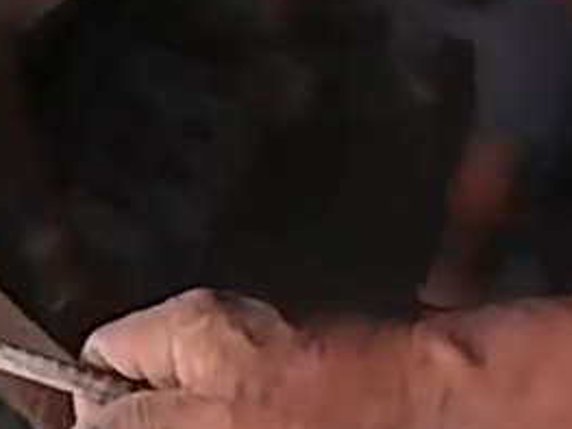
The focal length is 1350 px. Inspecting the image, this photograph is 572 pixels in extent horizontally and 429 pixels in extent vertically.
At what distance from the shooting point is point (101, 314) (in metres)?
2.61

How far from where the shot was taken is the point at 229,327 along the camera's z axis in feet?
1.55

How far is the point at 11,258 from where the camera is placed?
249.2 centimetres

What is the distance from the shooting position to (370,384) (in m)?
0.46

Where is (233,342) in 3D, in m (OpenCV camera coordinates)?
(-0.018, 0.045, 0.467)

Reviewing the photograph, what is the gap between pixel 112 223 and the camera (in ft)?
8.62

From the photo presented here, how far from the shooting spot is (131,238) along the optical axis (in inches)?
104.42

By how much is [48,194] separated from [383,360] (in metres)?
2.13

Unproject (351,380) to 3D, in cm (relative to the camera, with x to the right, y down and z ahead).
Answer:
(2.2, 5.7, 46.3)

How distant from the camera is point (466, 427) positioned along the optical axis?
481 millimetres

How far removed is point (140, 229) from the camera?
104.72 inches

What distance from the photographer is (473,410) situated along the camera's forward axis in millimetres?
473

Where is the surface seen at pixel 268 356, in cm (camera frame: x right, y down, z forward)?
(-0.6, 4.9, 46.4)
